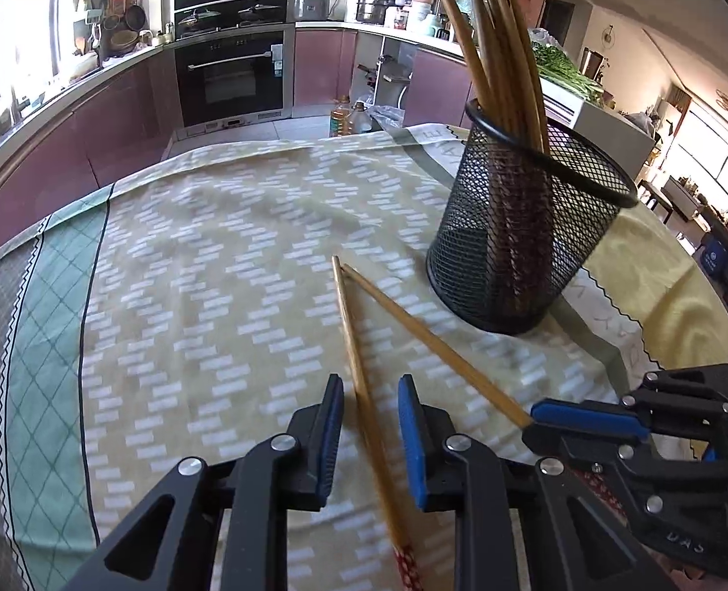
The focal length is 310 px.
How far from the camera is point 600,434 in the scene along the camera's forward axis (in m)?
0.087

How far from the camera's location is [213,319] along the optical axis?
0.460 feet

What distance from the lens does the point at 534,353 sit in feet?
0.472

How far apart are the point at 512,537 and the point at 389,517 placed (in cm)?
6.5

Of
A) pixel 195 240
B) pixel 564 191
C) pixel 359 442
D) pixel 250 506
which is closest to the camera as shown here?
pixel 250 506

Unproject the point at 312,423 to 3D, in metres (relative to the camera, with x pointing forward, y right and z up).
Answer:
(0.089, -0.016, -0.039)

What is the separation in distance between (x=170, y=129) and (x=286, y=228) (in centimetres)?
225.8

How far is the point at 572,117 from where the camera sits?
0.518m

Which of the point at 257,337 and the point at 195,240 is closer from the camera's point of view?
the point at 257,337

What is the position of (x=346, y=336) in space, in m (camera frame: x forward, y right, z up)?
(0.141, -0.008, -0.019)

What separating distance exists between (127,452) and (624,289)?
344mm

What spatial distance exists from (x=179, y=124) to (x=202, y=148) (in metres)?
2.144

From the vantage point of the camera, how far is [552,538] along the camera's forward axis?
1.67 inches

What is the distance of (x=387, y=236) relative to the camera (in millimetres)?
187

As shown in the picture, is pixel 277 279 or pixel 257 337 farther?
pixel 277 279

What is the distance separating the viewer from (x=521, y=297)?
0.448 ft

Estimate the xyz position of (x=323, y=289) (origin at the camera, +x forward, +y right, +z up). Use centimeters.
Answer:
(15.9, -2.1, 0.3)

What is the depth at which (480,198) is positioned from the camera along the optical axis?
0.394 ft

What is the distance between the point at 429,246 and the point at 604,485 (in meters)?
0.159

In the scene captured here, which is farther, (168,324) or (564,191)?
(168,324)

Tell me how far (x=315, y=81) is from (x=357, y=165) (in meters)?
2.207

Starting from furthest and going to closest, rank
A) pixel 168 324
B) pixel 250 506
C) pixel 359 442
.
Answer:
pixel 168 324 → pixel 359 442 → pixel 250 506

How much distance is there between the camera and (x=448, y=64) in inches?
33.87
